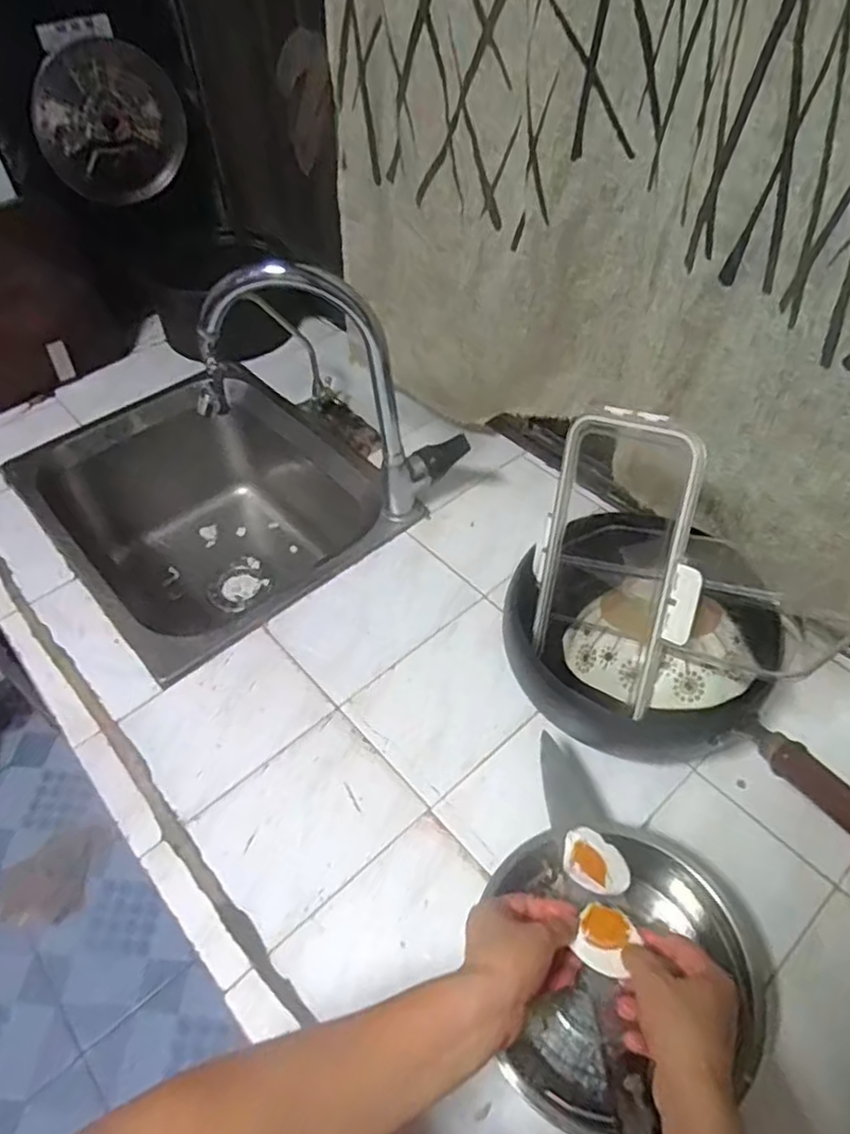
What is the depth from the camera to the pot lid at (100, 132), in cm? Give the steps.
Opposite edges: (109, 37), (110, 207)
Actual size parallel to the image plane ≈ 27.1 cm
Size in pixels = √((110 − 109)² + (207 − 37)²) = 170 px
Focal length ≈ 700 px
Distance from the camera = focal length × actual size / size in pixels = 700 × 27.1 / 170 = 111.6 cm
